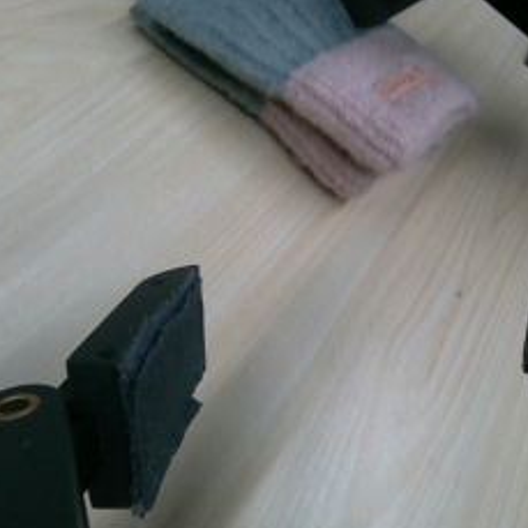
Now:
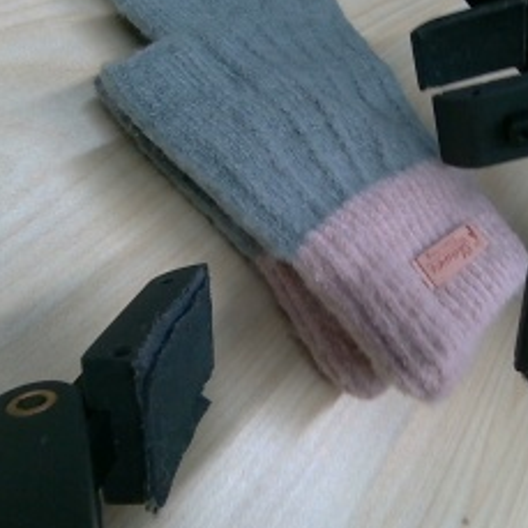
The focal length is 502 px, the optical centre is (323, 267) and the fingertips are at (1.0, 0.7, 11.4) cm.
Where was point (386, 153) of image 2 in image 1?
[342, 27]
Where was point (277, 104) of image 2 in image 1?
[257, 0]
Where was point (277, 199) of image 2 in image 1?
[266, 56]
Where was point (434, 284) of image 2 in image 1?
[390, 100]
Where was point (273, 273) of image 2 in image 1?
[274, 118]
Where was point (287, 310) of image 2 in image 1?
[290, 145]
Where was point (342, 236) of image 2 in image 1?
[315, 71]
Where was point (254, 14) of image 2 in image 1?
out of view
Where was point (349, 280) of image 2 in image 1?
[323, 95]
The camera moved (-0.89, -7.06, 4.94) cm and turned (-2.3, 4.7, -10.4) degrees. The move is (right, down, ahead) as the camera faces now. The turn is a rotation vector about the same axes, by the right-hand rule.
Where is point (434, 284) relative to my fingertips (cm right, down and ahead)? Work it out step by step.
In image 1: (390, 100)
Lens distortion: small
With the camera's turn undone = (390, 100) rotated by (2.3, -4.7, 10.4) degrees = (380, 90)
Shift in y = 90 − 284 = -194 px
Pixels from centre = 90 − 267 = -177 px
Depth = (focal length × move down − pixels from centre × move ahead) / shift = (502 × (-7.06) − (-177) × 4.94) / (-194) = (-3544.12 − (-874.38)) / (-194) = -2669.74 / (-194) = 13.8 cm
Right of the camera = (x − centre x) × depth / focal length = (434 − 323) × 13.8 / 502 = 3.1 cm
Down from the camera = (y − centre y) × depth / focal length = (284 − 267) × 13.8 / 502 = 0.5 cm
Offset = (right, down, depth) − fingertips = (3.1, 0.5, 13.8) − (1.0, 0.7, 11.4) = (2.1, -0.2, 2.4) cm
Would the fingertips close on that exact spot? no
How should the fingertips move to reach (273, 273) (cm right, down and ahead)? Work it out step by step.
In image 1: (274, 118)
Lens distortion: small
With the camera's turn undone = (274, 118) rotated by (2.3, -4.7, 10.4) degrees = (262, 84)
Shift in y = 84 − 273 = -189 px
Pixels from centre = 84 − 267 = -183 px
Depth = (focal length × move down − pixels from centre × move ahead) / shift = (502 × (-7.06) − (-183) × 4.94) / (-189) = (-3544.12 − (-904.02)) / (-189) = -2640.1 / (-189) = 14.0 cm
Right of the camera = (x − centre x) × depth / focal length = (273 − 323) × 14.0 / 502 = -1.4 cm
Down from the camera = (y − centre y) × depth / focal length = (273 − 267) × 14.0 / 502 = 0.2 cm
Offset = (right, down, depth) − fingertips = (-1.4, 0.2, 14.0) − (1.0, 0.7, 11.4) = (-2.4, -0.5, 2.6) cm
Would the fingertips close on that exact spot? no
